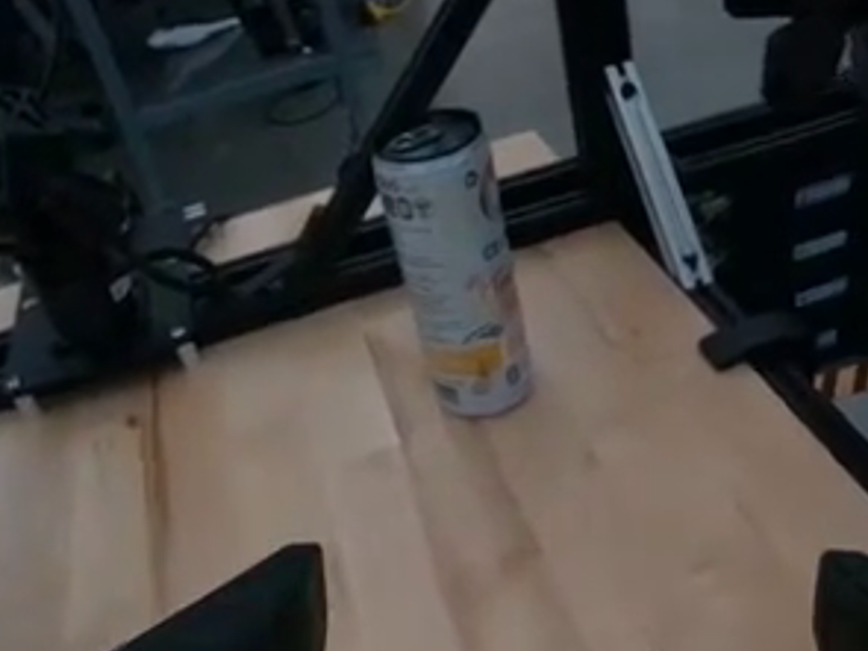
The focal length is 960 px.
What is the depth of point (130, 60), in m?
2.63
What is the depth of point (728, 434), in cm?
49.3
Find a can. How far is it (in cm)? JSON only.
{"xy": [434, 172], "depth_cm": 43.8}
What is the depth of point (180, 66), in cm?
262.3
